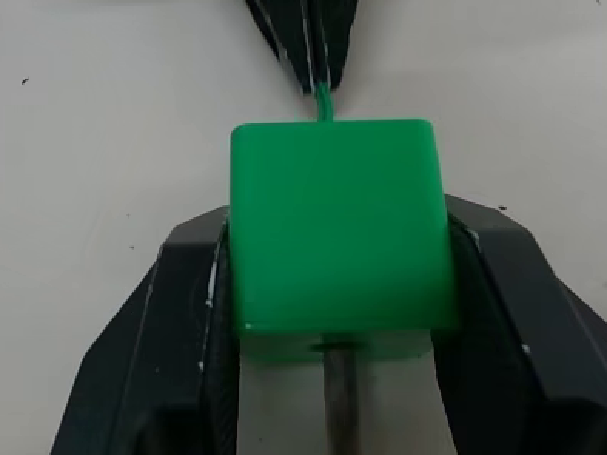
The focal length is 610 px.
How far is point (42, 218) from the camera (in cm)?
10.8
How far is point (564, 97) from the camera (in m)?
0.113
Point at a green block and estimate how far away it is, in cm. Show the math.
Pixel: (339, 247)
Edges: (230, 243), (447, 235)
Apparent size = sqrt((447 - 230)**2 + (243 - 235)**2) = 217 px
True size ~ 2.7 cm
Depth = focal length * true size / apparent size = 610 * 2.7 / 217 = 7.6 cm
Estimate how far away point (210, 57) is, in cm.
12.1
